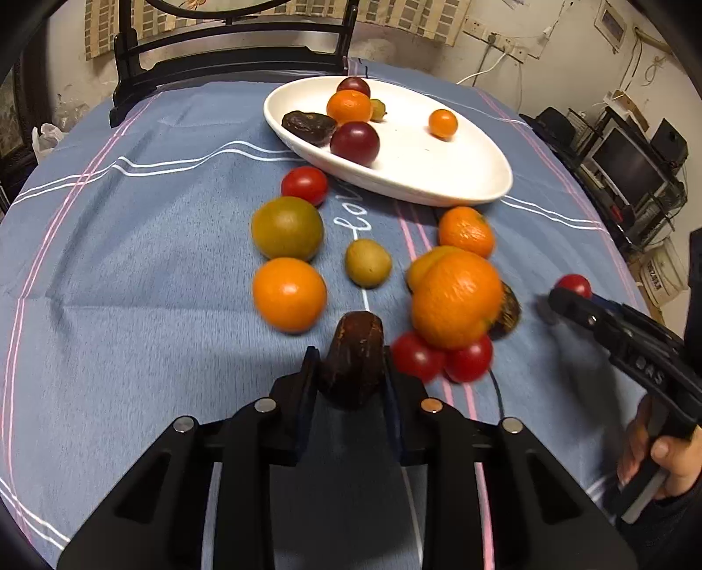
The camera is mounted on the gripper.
### Give me the direct distance from point column 485, row 255 to point column 213, row 314. In mm, please. Just the number.
175

### For this image, determine the depth of point column 364, row 72. In mm, please. Just the number.
389

### Please report the distance between the lens and point column 213, row 314. In mm, please. Just the number.
130

### Work out how far point column 213, row 355 is from the camera's viewpoint. In mm, please. Just the number.
120

### Measure the straight-line distance from point column 238, row 330 to point column 299, row 127. In mm, please. Just the number.
164

### Point column 300, row 220 nearer to the lens than point column 299, row 127? Yes or no?
yes

### Now find how far point column 300, row 220 is from point column 213, row 355. In mm, please. Just the number.
82

